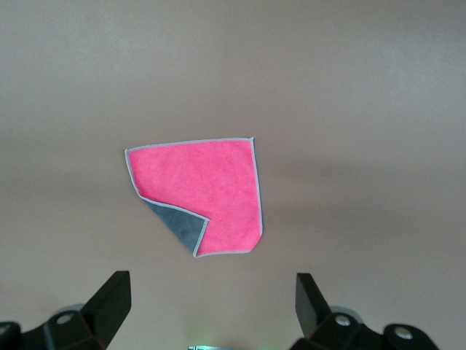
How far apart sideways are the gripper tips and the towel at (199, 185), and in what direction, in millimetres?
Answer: Estimate: 53 millimetres left.
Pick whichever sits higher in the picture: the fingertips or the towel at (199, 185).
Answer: In the picture, the towel at (199, 185) appears higher than the fingertips.
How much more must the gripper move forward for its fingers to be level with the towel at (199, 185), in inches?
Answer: Still 15.1 inches.
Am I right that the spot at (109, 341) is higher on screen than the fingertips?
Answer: No.
